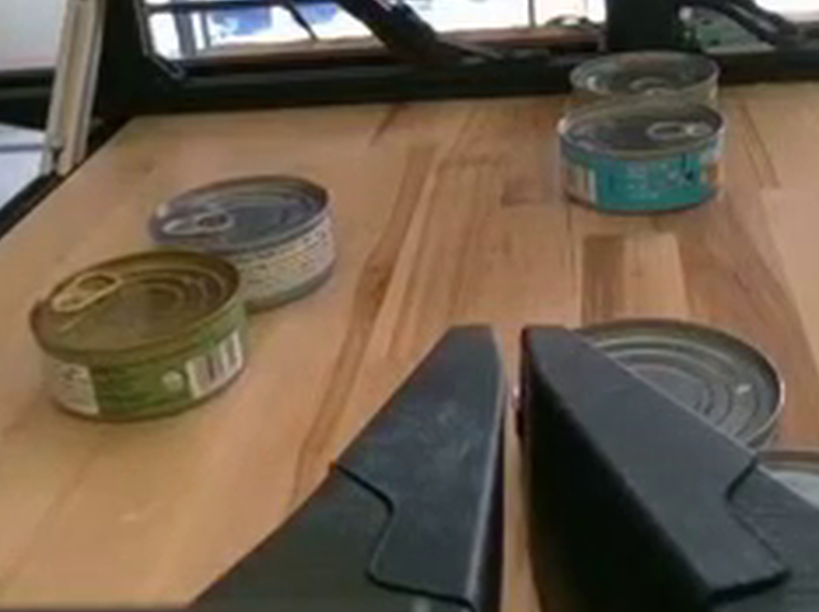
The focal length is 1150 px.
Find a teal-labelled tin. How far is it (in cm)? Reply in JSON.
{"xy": [645, 145], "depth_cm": 56.9}
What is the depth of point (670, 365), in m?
0.429
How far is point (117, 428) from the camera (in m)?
0.436
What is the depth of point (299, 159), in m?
0.690
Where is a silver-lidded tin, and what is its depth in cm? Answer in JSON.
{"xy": [246, 222], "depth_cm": 52.7}
